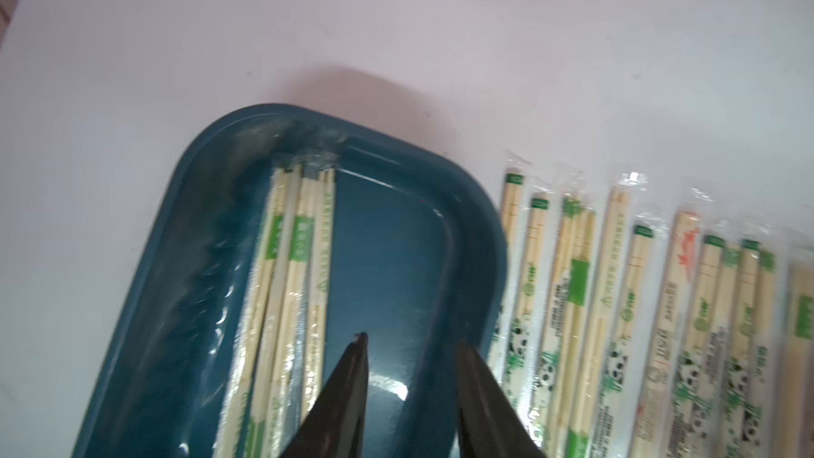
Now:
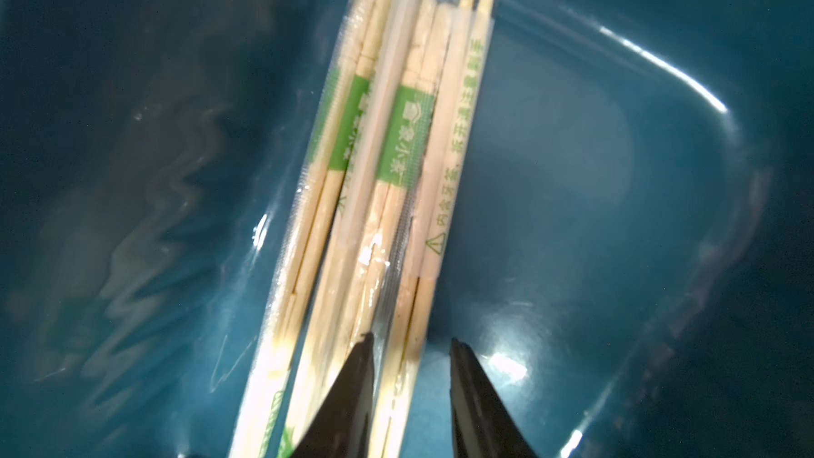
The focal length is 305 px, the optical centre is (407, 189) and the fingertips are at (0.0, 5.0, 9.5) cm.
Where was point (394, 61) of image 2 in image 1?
[292, 207]
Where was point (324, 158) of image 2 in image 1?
[263, 254]
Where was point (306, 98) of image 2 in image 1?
[253, 227]
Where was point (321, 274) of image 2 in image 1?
[266, 313]
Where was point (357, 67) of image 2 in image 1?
[276, 210]
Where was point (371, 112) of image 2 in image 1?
[284, 229]
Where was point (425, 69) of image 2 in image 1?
[307, 207]
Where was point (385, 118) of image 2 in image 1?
[291, 231]
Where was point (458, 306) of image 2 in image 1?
[339, 316]
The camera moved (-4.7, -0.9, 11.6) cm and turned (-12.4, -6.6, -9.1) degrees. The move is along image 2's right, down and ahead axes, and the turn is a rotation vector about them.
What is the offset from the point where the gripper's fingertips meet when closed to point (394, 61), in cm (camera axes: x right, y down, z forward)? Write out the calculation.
In image 1: (292, 207)
Lens distortion: small, but non-square pixels can throw off triangulation
Estimated depth ≈ 8.6 cm
Right of the camera ≈ -0.3 cm
Down from the camera ≈ -3.4 cm
Offset = (right, down, depth) − fingertips = (-0.3, -3.4, 8.6) − (0.0, 5.0, 9.5) = (-0.3, -8.4, -0.9) cm
Would closing now pinch that exact spot? no
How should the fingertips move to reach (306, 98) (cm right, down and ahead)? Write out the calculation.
In image 1: (253, 227)
Lens distortion: small, but non-square pixels can throw off triangulation
Estimated depth ≈ 9.6 cm
Right of the camera ≈ -3.2 cm
Down from the camera ≈ -2.7 cm
Offset = (right, down, depth) − fingertips = (-3.2, -2.7, 9.6) − (0.0, 5.0, 9.5) = (-3.2, -7.7, 0.1) cm
Would closing now pinch that exact spot? no
